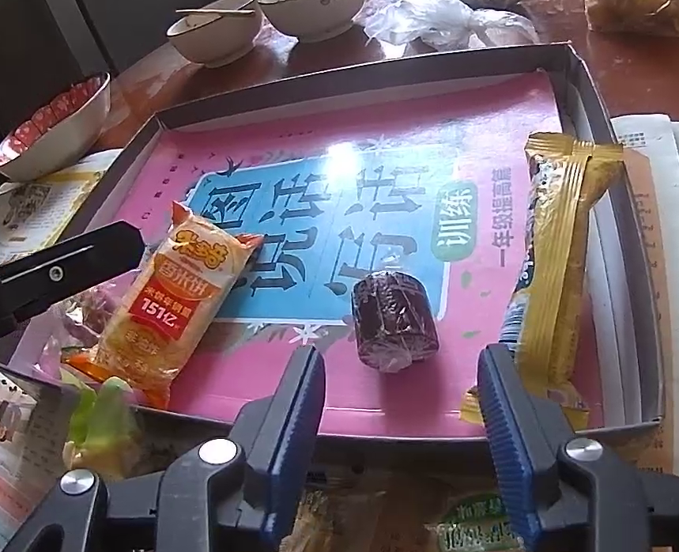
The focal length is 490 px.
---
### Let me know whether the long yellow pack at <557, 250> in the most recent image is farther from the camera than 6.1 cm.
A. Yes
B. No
A

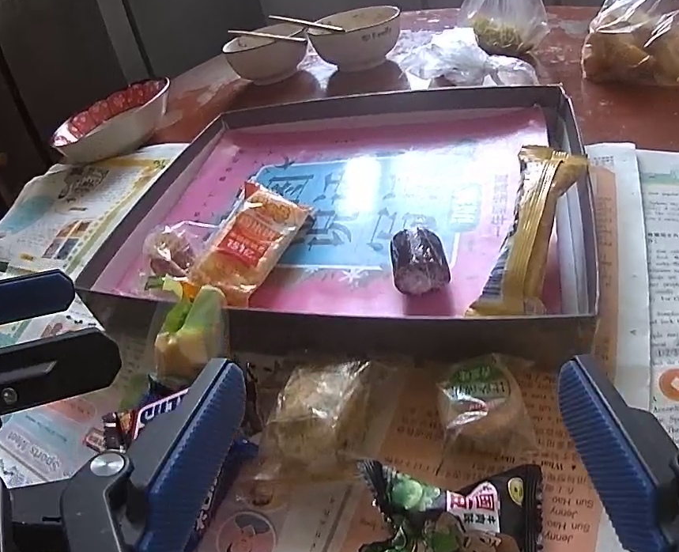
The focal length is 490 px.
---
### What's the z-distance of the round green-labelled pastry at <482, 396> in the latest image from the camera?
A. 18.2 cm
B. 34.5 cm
A

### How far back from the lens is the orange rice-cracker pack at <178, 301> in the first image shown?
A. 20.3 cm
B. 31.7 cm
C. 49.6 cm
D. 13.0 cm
A

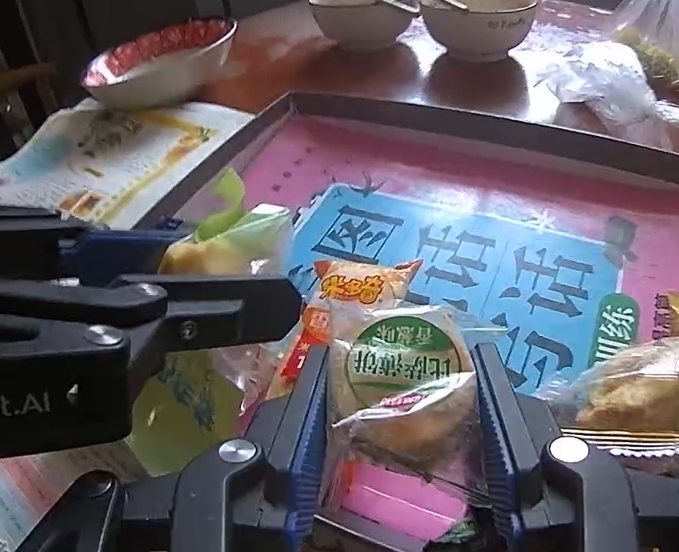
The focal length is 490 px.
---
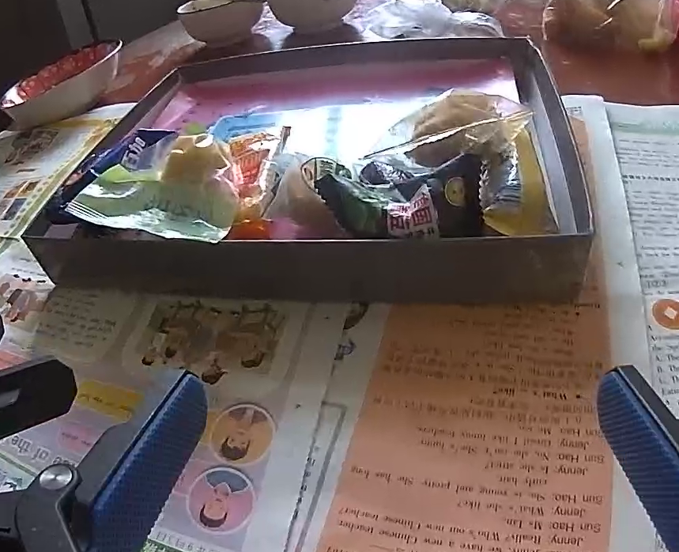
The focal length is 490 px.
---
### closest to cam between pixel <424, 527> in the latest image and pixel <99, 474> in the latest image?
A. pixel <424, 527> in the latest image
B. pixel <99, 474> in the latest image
B

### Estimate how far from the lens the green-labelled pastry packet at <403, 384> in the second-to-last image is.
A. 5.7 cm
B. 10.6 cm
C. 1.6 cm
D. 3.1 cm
B

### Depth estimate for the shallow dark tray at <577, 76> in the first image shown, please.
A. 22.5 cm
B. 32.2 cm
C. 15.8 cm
A

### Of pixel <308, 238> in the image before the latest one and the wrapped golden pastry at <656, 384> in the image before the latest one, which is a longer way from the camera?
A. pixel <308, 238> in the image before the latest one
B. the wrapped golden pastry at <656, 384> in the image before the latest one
A

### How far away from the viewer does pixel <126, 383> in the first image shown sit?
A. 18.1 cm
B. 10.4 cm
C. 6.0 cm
A

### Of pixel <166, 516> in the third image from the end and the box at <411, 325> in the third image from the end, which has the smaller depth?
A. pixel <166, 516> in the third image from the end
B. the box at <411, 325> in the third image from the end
A

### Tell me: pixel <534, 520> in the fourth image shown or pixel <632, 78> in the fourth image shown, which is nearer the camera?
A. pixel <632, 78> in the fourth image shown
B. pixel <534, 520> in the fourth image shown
B

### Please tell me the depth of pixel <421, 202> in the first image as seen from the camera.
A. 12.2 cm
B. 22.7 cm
B

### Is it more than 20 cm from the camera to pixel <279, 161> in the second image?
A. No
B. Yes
B

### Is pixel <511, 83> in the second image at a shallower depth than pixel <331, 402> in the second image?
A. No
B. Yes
A

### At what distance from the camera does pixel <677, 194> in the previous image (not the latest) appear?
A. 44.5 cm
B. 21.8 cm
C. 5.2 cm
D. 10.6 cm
B

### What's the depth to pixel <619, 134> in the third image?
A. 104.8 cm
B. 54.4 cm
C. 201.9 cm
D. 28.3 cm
D

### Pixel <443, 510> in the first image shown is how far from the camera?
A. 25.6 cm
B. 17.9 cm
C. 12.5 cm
C

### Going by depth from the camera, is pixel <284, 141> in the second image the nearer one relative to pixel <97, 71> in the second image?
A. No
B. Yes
B

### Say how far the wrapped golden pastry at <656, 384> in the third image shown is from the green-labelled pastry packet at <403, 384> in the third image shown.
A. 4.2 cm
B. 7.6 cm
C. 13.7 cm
B

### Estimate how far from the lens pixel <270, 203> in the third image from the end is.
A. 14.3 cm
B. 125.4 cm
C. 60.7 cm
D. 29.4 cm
D

